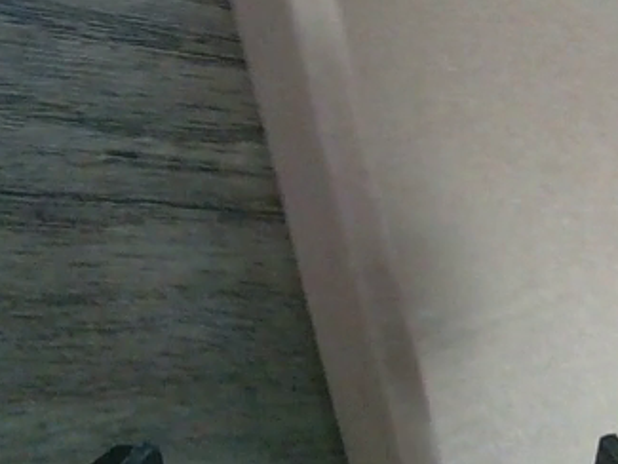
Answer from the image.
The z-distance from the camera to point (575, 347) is 0.131 meters.
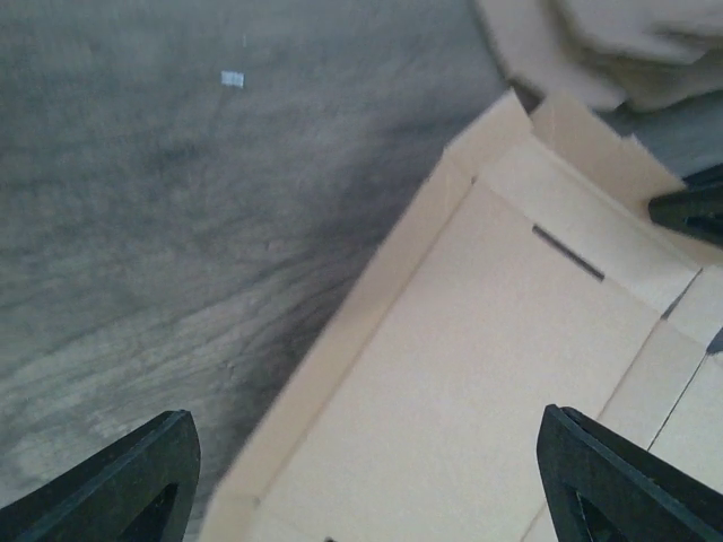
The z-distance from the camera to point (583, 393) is 0.243 meters.
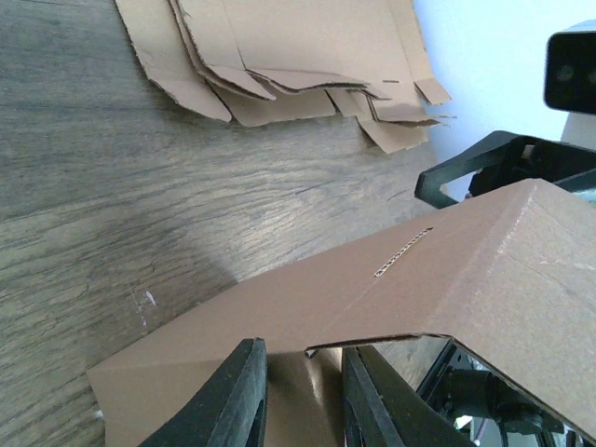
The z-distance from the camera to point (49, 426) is 0.205 meters.
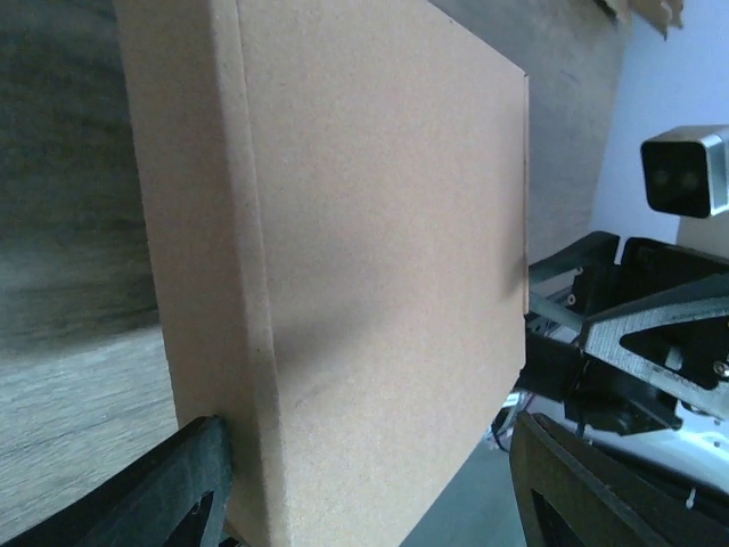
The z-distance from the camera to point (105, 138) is 0.143 meters.
